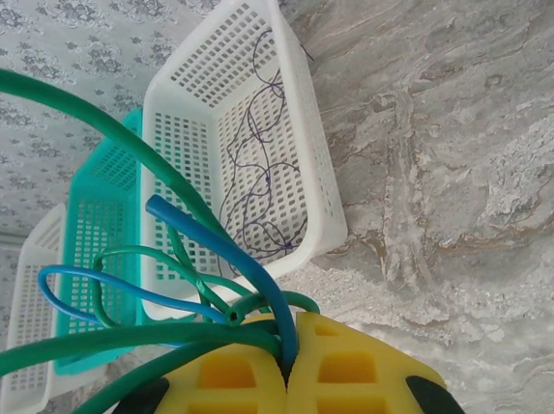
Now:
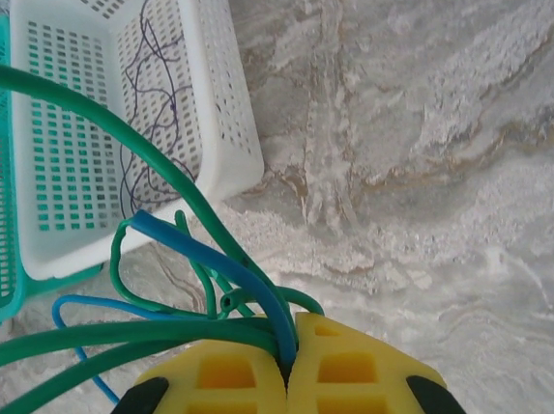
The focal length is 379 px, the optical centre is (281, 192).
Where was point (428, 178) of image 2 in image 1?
[495, 242]
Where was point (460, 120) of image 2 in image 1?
[521, 194]
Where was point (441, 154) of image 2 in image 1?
[506, 223]
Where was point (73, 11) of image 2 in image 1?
[188, 103]
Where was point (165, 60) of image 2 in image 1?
[261, 141]
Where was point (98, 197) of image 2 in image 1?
[200, 253]
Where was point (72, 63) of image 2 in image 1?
[184, 143]
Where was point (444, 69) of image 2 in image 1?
[504, 152]
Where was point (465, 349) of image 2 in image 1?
[542, 400]
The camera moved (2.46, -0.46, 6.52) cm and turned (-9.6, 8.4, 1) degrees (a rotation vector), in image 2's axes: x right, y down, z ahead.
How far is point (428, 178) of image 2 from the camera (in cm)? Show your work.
Match in image 1: (495, 242)
Lens distortion: small
Corrected for the turn = (495, 242) rotated by (9.6, -8.4, -1) degrees = (426, 174)
Parallax in y = 174 - 178 = -4 px, too small to triangulate
Estimated depth ~ 25.2 cm
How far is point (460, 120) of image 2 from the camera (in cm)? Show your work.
Match in image 1: (521, 194)
Lens distortion: small
Corrected for the turn = (521, 194) rotated by (9.6, -8.4, -1) degrees = (451, 129)
Parallax in x = 451 - 460 = -9 px, too small to triangulate
Estimated depth ~ 24.4 cm
